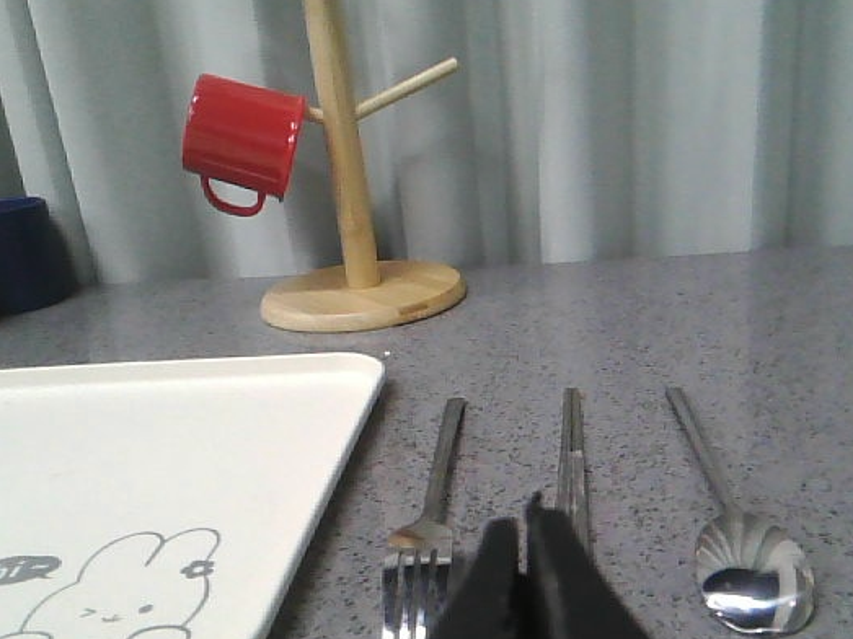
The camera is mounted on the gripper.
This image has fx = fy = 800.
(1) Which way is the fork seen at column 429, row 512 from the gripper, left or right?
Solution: Confirmed: left.
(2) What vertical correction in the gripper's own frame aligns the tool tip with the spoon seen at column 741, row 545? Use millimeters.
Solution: It's 90 mm down in the gripper's frame.
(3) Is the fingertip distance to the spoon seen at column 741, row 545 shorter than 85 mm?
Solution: No
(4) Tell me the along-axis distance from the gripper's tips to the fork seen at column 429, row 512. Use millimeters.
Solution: Roughly 181 mm.
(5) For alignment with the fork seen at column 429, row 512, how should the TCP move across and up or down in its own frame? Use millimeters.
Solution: Move the gripper 38 mm left and 102 mm down.
